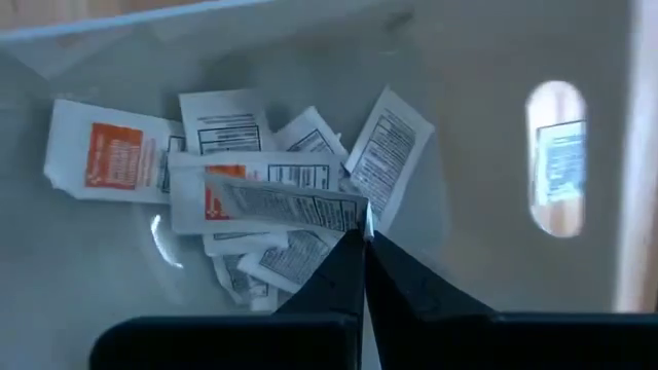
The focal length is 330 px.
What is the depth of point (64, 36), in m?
0.105
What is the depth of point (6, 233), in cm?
10.8
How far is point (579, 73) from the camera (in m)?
0.197
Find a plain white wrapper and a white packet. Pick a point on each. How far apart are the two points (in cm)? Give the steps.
Plain white wrapper: at (224, 121), depth ≈ 12.6 cm
White packet: at (110, 144), depth ≈ 11.2 cm
Offset across the image ≈ 3.6 cm
Depth offset = 12.6 - 11.2 = 1.4 cm
Total distance = sqrt(offset across the image^2 + depth offset^2) = sqrt(3.6^2 + 1.4^2) = 3.9 cm
